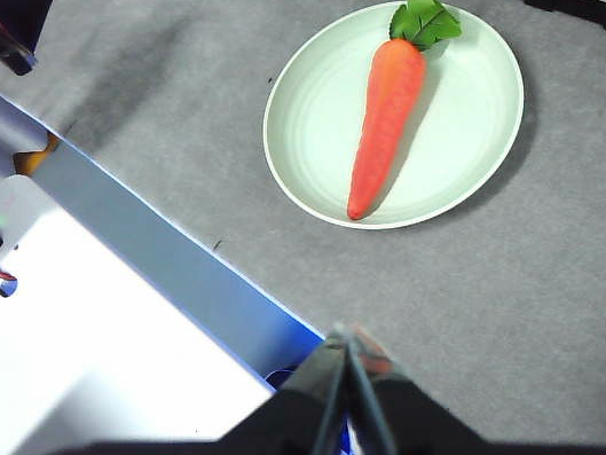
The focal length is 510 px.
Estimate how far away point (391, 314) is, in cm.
36.6
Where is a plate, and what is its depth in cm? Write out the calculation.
Location: (462, 125)
Edges: (265, 115), (521, 115)
Apparent size = 521 - 265 = 256 px
Physical size ≈ 19.9 cm
Depth = focal length × physical size / apparent size = 510 × 19.9 / 256 = 39.6 cm
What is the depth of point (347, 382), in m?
0.115
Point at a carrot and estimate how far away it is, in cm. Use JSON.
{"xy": [422, 22], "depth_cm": 39.8}
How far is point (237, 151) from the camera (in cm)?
45.2
